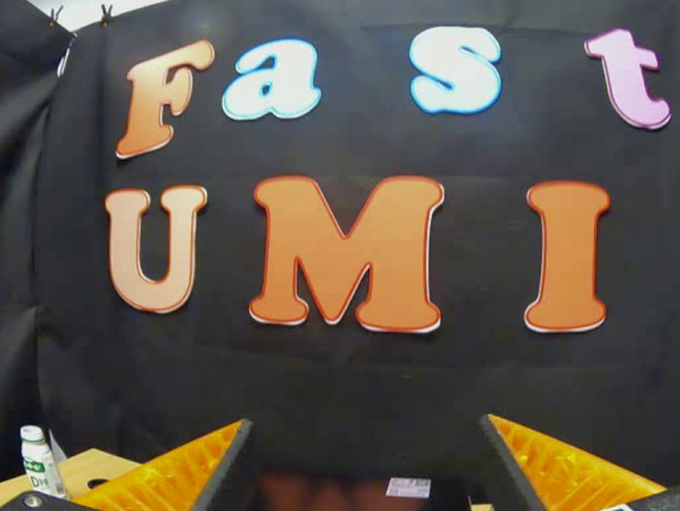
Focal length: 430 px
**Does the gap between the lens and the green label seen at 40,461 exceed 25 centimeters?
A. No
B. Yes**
B. Yes

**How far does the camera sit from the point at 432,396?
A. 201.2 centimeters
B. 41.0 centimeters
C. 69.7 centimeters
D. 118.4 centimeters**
C. 69.7 centimeters

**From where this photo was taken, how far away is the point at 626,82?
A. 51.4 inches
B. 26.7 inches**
B. 26.7 inches

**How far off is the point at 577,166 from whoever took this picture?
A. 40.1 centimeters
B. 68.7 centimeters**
B. 68.7 centimeters

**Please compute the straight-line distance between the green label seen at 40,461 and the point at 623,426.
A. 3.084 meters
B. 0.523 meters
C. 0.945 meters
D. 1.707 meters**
C. 0.945 meters

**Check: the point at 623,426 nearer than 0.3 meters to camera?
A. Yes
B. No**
B. No

